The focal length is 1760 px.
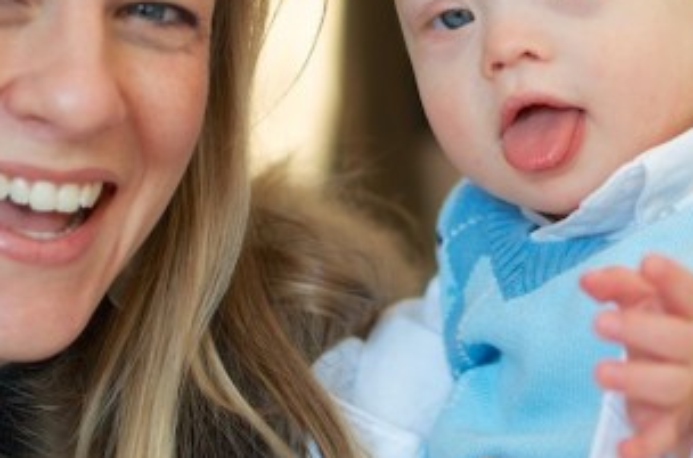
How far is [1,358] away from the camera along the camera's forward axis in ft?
4.66

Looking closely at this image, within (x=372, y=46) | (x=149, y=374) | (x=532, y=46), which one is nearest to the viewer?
(x=532, y=46)

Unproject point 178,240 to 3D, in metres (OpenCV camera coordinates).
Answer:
(-0.14, 0.01, 1.53)

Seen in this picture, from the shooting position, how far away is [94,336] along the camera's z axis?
156 cm

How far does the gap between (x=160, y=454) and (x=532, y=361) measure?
353mm

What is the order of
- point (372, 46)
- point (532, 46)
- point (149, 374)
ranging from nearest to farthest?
point (532, 46) → point (149, 374) → point (372, 46)

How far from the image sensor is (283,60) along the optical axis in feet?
8.86

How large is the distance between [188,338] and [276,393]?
0.09 meters

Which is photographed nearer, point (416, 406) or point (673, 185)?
point (673, 185)

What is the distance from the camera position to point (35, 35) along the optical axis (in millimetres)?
1304

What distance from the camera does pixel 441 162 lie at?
451cm

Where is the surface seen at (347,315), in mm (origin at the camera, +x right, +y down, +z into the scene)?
(1, 81, 1649)

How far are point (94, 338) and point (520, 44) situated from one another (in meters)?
0.51

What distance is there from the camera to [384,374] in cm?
154

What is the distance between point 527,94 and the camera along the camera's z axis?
128 cm

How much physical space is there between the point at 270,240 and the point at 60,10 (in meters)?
0.43

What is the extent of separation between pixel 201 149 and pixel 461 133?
303mm

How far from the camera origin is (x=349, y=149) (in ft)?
11.3

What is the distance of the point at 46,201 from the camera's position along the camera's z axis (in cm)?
134

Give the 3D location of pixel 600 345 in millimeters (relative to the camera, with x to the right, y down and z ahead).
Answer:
(183, 84, 1258)

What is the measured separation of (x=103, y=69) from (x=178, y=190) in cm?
25

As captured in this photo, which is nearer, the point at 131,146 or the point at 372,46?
the point at 131,146
